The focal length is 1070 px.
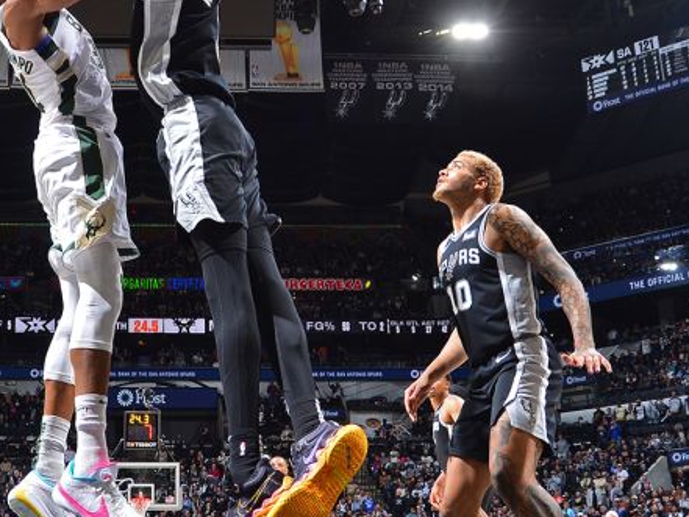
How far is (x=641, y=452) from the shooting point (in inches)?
1100

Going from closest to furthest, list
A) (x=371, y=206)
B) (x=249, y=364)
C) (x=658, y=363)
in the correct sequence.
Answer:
(x=249, y=364)
(x=658, y=363)
(x=371, y=206)

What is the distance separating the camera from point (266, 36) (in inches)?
605

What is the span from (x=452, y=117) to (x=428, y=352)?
8.79 metres

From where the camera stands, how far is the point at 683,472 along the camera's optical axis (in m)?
27.4

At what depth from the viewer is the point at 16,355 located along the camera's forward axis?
109ft

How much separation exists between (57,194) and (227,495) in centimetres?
2166

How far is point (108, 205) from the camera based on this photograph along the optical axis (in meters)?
4.34

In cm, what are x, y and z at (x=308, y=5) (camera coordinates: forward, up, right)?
(1849, 435, -64)

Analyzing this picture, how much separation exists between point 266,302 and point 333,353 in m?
30.9

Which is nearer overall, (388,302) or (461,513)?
(461,513)

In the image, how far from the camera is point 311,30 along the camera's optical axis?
18.6m

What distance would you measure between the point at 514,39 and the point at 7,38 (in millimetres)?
21386

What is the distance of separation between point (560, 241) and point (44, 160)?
32.1 meters

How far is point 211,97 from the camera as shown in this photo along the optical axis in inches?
164

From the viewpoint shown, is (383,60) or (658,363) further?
(658,363)

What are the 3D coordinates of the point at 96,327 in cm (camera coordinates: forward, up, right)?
(433, -28, -102)

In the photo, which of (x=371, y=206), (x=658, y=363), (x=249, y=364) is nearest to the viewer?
(x=249, y=364)

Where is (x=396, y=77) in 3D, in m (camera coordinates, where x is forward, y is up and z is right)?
(23.97, 3.98, 1.06)

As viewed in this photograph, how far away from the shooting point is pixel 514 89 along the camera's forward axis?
93.8 feet

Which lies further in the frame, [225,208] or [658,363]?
[658,363]

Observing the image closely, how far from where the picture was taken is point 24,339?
33525mm

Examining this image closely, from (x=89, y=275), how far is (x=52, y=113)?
0.76 m
